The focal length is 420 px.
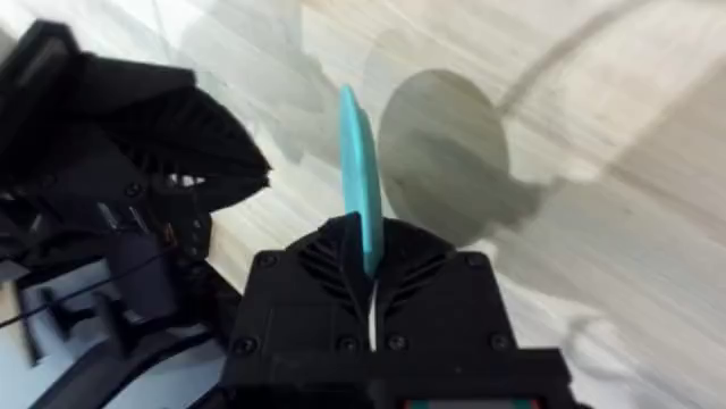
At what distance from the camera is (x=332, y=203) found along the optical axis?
32.9 cm

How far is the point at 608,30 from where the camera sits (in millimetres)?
185

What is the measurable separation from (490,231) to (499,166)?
0.140 feet

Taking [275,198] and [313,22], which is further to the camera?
[275,198]

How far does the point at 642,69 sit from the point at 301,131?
222 millimetres

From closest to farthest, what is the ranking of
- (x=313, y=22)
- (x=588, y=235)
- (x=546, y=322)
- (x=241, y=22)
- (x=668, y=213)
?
(x=668, y=213) → (x=588, y=235) → (x=546, y=322) → (x=313, y=22) → (x=241, y=22)

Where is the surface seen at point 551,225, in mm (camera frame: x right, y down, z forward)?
(103, 15, 234)

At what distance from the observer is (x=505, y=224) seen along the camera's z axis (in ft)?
0.818

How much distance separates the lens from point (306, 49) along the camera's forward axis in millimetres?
290

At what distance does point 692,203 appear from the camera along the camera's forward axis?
7.54 inches

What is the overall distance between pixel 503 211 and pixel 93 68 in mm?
230

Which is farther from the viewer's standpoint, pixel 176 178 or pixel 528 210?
pixel 528 210

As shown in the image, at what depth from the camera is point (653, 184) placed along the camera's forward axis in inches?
7.78

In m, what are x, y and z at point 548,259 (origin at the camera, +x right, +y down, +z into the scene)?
(0.105, 0.036, 0.242)

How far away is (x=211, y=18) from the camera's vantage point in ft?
1.104

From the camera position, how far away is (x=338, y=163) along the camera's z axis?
310 millimetres

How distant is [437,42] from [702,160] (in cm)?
14.0
